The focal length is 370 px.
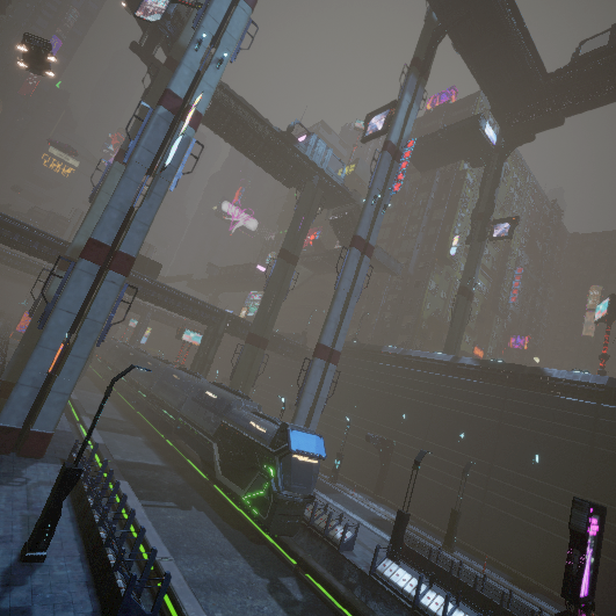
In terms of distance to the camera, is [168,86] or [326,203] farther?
[326,203]

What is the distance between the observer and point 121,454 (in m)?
25.4

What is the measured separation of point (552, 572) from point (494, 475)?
20.5 feet

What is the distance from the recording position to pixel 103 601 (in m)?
9.45

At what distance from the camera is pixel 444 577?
17.3 meters

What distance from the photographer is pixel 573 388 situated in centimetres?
2574

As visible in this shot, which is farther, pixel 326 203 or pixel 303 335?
pixel 303 335

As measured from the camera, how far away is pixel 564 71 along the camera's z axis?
1335 inches

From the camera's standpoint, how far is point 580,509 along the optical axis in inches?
476

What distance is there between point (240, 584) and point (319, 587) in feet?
11.3

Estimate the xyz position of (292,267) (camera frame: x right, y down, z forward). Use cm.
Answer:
(-143, -412, 3798)

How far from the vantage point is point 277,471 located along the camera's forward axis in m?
18.4

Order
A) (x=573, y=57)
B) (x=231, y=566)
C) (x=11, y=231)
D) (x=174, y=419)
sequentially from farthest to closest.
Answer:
(x=573, y=57) > (x=11, y=231) > (x=174, y=419) > (x=231, y=566)

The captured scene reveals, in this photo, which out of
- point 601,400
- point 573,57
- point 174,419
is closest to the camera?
point 601,400

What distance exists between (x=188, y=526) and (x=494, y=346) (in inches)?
2458

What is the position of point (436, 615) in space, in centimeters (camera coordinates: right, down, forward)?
(489, 1162, 1366)

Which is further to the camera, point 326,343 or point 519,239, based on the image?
point 519,239

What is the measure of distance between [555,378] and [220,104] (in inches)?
1465

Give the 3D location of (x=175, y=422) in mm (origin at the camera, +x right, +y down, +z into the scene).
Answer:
(-10140, 8896, 29158)

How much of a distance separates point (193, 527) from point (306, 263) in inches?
1853

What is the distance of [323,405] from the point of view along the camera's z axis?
27.2 m

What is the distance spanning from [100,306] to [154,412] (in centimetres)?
1745

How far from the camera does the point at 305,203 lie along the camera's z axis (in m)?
38.8
